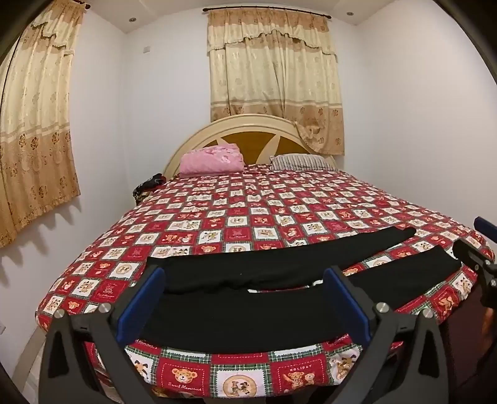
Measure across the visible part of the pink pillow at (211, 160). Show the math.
Physical size ~ 57.4 cm
Edges: (179, 165), (242, 156)
Size in pixels = sqrt((242 - 179)**2 + (165 - 156)**2) = 64 px
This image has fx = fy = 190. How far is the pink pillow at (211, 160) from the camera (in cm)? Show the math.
Depth = focal length * physical size / size in pixels = 190 * 57.4 / 64 = 170.4 cm
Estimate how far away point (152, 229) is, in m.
0.71
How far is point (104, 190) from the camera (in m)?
1.53
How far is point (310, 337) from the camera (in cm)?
26.4
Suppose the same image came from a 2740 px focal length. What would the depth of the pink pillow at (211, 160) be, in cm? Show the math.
Depth = focal length * physical size / size in pixels = 2740 * 57.4 / 64 = 2457.4 cm
